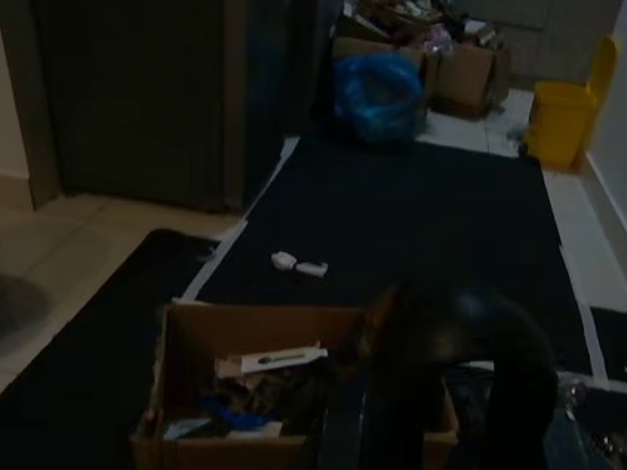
The difference in camera distance, point 626,273 minus point 211,387, is five hundred six millimetres.
Of point 257,406 and point 62,343, the shallower in depth is point 257,406.
Of point 319,312 and point 157,436, the shallower in depth is point 157,436.
Point 160,455 appears at a camera distance of eight hundred fourteen millimetres.
Between point 257,406 and point 626,273, the distance is one thousand one hundred thirty millimetres.
